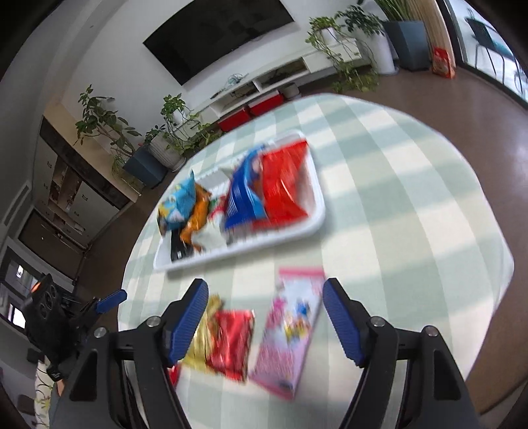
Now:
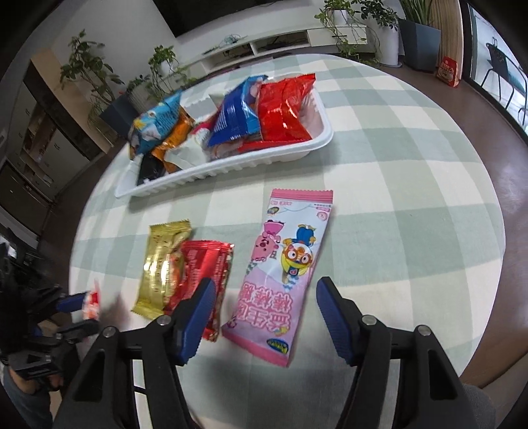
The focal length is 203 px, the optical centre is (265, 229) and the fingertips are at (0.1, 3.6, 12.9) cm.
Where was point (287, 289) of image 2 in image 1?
[291, 350]
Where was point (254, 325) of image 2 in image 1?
[269, 374]
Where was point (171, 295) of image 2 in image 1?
[211, 352]
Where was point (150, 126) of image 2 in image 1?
[173, 211]
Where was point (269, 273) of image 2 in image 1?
[278, 337]
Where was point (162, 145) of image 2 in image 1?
[187, 227]
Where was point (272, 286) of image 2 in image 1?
[280, 347]
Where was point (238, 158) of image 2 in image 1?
[248, 244]
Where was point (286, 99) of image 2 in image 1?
[282, 177]
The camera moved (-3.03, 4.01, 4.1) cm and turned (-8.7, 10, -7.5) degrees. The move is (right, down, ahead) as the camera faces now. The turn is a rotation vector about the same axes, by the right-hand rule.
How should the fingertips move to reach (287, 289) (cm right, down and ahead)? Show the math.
Same point in image 1: (291, 350)
Lens distortion: noticeable, but triangulation still works here
With the camera's turn undone = (291, 350) rotated by (8.7, -10, 7.5) degrees = (242, 311)
Disparity in x = 242 − 287 = -45 px
Pixels from centre = 242 − 265 = -23 px
Depth = (focal length × move right − pixels from centre × move ahead) / disparity = (203 × (-3.03) − (-23) × 4.1) / (-45) = (-615.09 − (-94.3)) / (-45) = -520.79 / (-45) = 11.6 cm
Right of the camera ≈ 1.3 cm
Down from the camera ≈ 3.6 cm
From the fingertips = (right, down, depth) − fingertips = (1.3, 3.6, 11.6) − (0.1, 3.6, 12.9) = (1.2, 0.0, -1.3) cm
Is that point where the fingertips would close? yes
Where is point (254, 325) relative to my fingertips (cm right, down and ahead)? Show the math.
Same point in image 1: (269, 374)
Lens distortion: too large to triangulate
Depth ≈ 11.1 cm
Right of the camera ≈ -0.6 cm
Down from the camera ≈ 5.8 cm
From the fingertips = (right, down, depth) − fingertips = (-0.6, 5.8, 11.1) − (0.1, 3.6, 12.9) = (-0.7, 2.2, -1.8) cm
Is that point where the fingertips would close? maybe
